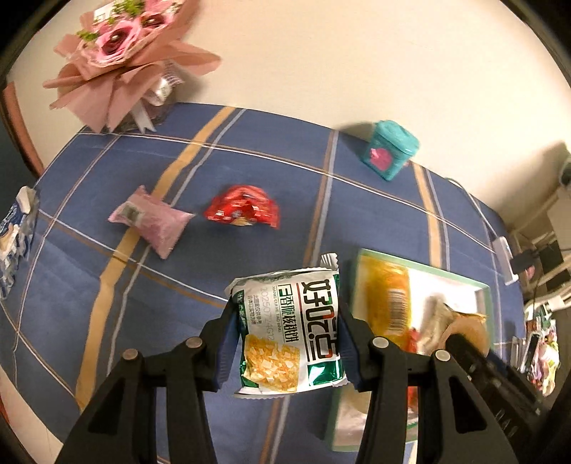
pixel (x=412, y=285) camera depth (mm): 266
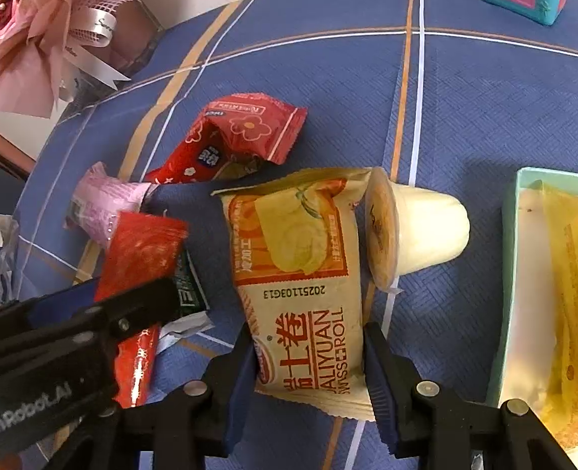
pixel (x=537, y=133) camera depth (mm): 117
